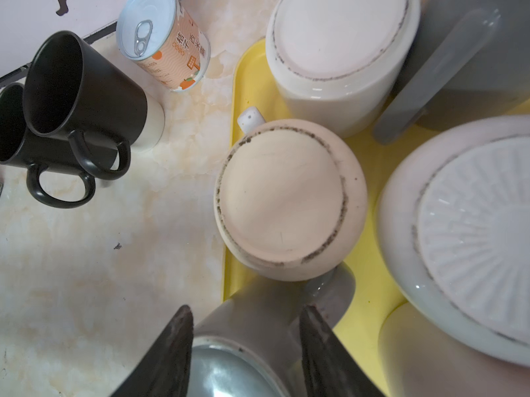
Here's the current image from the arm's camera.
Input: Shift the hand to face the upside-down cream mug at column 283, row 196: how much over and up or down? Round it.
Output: Right: 0.02 meters and up: 0.03 meters.
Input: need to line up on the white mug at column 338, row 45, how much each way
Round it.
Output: Right: 0.05 meters and up: 0.10 meters.
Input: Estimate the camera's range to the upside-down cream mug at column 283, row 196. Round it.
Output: Approximately 0.11 meters.
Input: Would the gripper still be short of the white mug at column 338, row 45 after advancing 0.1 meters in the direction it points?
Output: No.
